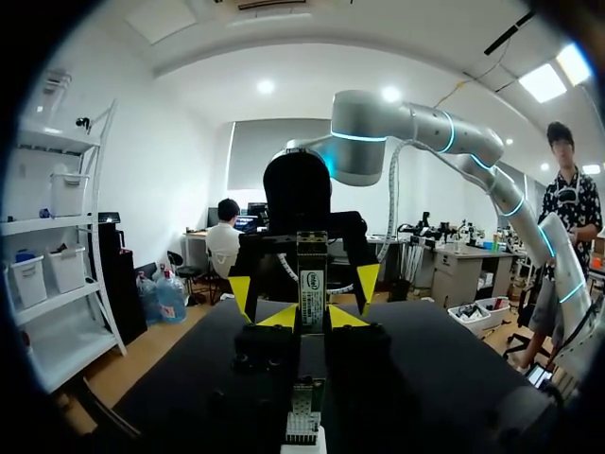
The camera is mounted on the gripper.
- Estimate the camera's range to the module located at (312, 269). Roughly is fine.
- about 0.1 meters
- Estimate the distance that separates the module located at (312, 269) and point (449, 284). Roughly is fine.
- about 2.0 meters
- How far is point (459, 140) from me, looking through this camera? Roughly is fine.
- about 0.3 meters
